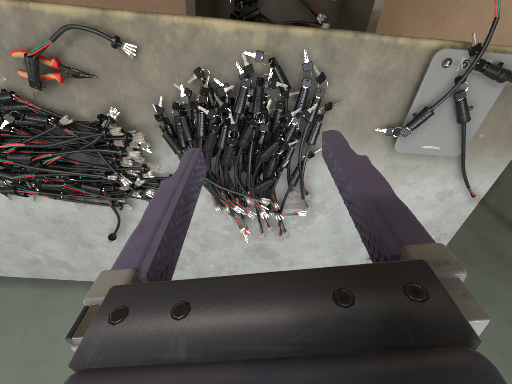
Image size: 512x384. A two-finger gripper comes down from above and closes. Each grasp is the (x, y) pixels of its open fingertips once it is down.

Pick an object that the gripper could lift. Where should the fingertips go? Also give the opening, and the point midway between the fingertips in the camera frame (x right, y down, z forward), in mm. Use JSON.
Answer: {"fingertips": [[384, 140], [389, 118]], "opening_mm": 53, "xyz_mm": [304, -145, 586]}

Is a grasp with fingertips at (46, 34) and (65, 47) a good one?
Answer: Yes

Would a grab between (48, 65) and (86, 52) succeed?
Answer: No

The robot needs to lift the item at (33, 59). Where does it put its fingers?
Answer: [[50, 34], [82, 82]]

